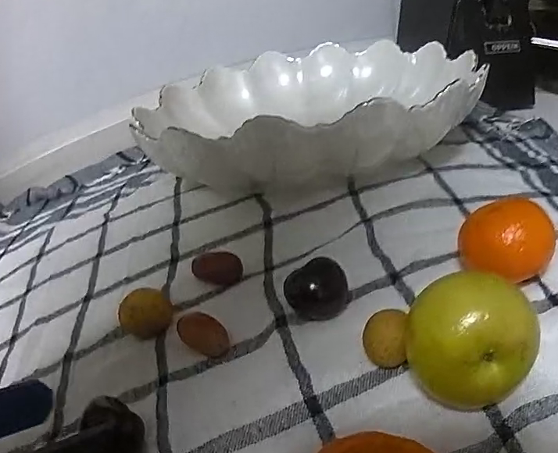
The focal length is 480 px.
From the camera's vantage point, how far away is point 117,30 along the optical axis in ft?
1.62

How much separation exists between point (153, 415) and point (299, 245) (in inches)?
5.07

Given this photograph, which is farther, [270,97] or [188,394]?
[270,97]

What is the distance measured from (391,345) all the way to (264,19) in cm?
46.7

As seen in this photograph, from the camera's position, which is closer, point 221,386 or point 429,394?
point 429,394

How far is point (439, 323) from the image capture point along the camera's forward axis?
0.475 ft

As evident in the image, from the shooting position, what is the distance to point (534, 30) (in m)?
0.47

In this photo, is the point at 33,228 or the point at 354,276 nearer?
the point at 354,276

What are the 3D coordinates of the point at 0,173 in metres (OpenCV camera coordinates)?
(-0.335, -0.085, 0.510)

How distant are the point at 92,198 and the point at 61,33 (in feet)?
0.68

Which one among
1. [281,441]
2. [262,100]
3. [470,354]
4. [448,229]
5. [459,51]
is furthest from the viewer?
[262,100]

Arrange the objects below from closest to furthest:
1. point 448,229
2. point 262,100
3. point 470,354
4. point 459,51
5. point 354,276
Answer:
point 470,354 < point 354,276 < point 448,229 < point 459,51 < point 262,100

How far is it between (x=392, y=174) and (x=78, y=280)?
22.8cm

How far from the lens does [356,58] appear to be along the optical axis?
0.48 m

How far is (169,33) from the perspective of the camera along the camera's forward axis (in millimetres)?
512

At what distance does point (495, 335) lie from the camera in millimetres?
136

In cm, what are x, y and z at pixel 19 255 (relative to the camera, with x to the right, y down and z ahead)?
(-23.2, 0.9, 38.7)

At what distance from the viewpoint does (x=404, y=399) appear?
0.542 ft

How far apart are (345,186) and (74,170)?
1.126ft

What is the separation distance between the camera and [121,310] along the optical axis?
0.23 meters

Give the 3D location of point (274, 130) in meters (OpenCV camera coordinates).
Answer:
(-0.004, -0.055, 0.270)

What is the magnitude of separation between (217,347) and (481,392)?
0.12 meters

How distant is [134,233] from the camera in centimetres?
35.0
